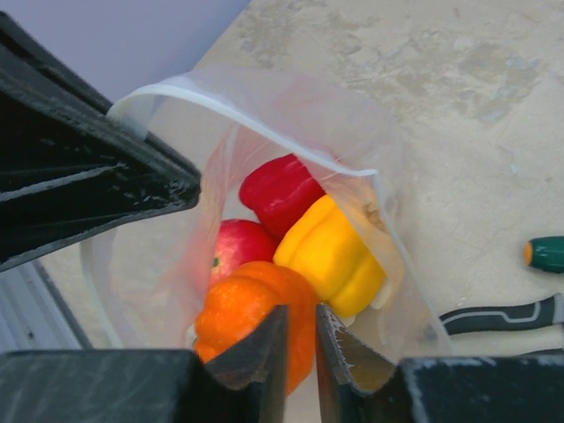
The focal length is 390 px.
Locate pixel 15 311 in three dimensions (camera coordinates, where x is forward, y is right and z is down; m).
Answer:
(0.487, -0.324, 0.122)

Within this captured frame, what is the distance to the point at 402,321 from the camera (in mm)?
298

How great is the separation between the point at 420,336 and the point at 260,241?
0.14 m

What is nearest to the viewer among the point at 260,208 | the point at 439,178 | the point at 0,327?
the point at 260,208

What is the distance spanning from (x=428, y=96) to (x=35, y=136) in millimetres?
347

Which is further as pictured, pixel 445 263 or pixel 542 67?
pixel 542 67

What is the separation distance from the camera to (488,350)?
0.27 m

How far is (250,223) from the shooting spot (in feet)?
0.99

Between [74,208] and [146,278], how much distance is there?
1.023 feet

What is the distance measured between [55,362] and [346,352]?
0.07 m

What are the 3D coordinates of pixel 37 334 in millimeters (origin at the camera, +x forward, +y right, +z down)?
(457, -281, 141)

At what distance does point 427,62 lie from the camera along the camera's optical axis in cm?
38.6

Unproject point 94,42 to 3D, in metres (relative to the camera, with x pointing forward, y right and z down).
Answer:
(0.468, -0.220, -0.199)

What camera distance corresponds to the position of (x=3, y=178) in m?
0.11

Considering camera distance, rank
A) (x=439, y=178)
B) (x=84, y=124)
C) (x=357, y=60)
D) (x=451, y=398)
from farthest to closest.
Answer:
1. (x=357, y=60)
2. (x=439, y=178)
3. (x=84, y=124)
4. (x=451, y=398)

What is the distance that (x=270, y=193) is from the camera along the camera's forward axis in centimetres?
29.9

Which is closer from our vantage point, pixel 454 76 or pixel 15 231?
pixel 15 231

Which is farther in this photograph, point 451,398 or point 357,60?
point 357,60

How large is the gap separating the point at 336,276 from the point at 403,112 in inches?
8.13

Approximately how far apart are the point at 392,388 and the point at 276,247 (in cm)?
24.9

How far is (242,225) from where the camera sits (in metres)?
0.30

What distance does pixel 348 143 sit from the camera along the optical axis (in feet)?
1.24

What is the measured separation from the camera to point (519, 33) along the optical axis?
13.97 inches
